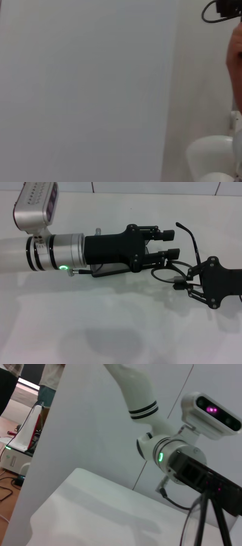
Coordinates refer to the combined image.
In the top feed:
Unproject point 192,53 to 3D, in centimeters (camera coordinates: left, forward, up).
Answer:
(-25.4, 133.3, 13.3)

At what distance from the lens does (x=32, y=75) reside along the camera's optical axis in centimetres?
74.7

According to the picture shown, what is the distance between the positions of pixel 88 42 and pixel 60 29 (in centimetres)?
6.2

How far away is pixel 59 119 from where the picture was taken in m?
0.745

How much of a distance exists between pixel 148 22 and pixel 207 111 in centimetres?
68.3

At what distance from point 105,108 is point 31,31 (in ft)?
0.711

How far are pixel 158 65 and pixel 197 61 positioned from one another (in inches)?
24.36

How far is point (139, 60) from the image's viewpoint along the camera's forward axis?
2.471 feet

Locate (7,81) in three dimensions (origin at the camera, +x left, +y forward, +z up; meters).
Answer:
(0.229, 0.744, 0.020)

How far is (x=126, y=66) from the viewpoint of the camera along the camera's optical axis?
0.752 metres

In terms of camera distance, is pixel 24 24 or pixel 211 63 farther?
pixel 211 63

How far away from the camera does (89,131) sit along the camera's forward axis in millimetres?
745

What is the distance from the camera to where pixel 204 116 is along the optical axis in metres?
1.350

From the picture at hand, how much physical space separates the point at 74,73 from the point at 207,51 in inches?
28.58

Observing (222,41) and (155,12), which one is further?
(222,41)

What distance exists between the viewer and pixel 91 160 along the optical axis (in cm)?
74.3

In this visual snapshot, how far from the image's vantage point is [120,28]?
754 mm

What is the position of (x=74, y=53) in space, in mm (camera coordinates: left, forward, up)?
(95, 751, 76)

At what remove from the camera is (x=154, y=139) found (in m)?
0.747

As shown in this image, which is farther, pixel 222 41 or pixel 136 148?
pixel 222 41

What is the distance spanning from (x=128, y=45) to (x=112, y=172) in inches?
10.20
